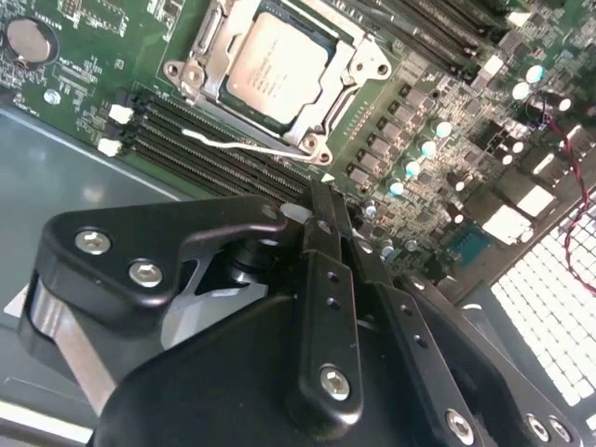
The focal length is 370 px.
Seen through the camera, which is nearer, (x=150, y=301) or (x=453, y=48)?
(x=150, y=301)

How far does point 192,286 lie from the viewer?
0.10 meters

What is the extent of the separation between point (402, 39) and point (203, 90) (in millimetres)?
106

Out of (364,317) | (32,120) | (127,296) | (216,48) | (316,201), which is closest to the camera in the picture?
(127,296)

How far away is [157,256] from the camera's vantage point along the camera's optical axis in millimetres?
75

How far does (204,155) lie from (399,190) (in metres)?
0.12

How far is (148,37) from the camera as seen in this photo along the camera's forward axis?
0.19 metres

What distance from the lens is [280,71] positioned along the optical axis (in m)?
0.19

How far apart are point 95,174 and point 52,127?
3.7 centimetres

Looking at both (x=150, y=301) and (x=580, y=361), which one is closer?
(x=150, y=301)

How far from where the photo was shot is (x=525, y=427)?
75 mm

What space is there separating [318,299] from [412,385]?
0.082 feet

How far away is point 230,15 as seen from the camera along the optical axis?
177 mm

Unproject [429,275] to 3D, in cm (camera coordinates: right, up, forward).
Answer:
(8.9, -3.6, 24.7)

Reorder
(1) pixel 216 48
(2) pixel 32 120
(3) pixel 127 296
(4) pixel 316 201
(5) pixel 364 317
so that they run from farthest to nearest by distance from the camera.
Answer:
(2) pixel 32 120, (1) pixel 216 48, (4) pixel 316 201, (5) pixel 364 317, (3) pixel 127 296

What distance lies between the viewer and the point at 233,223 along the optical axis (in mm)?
98

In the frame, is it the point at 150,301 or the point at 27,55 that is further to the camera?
the point at 27,55

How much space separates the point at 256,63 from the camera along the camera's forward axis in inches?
7.35

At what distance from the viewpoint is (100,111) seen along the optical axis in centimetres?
20.7

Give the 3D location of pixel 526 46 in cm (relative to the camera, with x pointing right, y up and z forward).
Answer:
(11.8, 9.0, 18.7)

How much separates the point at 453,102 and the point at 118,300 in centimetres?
19.8

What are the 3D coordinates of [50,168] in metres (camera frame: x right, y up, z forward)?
(-0.143, 0.031, 0.211)

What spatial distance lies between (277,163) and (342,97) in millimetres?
53
